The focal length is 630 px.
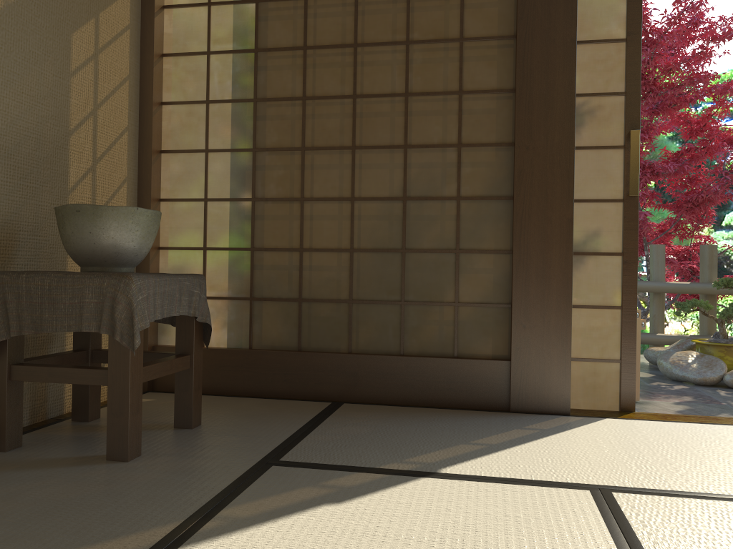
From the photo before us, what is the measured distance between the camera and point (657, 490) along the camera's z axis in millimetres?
1813

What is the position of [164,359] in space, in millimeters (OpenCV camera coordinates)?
(-719, 305, 2265)

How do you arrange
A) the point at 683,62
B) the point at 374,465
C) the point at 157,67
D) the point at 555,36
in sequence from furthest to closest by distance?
the point at 683,62 > the point at 157,67 > the point at 555,36 > the point at 374,465

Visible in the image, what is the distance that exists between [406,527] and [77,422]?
1.58 metres

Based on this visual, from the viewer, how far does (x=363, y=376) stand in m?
3.03

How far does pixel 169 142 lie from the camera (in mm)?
3276

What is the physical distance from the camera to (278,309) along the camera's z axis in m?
3.16

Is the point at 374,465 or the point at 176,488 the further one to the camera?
the point at 374,465

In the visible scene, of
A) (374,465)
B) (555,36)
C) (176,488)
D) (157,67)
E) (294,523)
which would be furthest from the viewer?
(157,67)

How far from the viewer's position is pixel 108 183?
2.96 meters

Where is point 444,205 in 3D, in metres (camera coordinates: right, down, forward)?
(0.37, -0.33, 3.01)

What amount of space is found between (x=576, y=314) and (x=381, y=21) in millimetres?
1685

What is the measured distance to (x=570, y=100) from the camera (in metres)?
2.81

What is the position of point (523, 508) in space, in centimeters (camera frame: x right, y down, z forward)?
(41, 61, 165)

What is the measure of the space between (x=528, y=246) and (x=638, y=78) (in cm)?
95

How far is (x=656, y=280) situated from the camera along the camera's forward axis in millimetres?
5338

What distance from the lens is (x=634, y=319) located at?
9.64 ft

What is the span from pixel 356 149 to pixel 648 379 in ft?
9.48

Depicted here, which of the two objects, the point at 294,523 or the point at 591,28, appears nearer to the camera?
the point at 294,523

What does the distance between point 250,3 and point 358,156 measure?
97 centimetres

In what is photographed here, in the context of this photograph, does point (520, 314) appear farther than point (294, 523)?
Yes

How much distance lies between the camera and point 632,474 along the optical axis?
1.96m

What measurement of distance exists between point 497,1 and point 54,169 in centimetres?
210
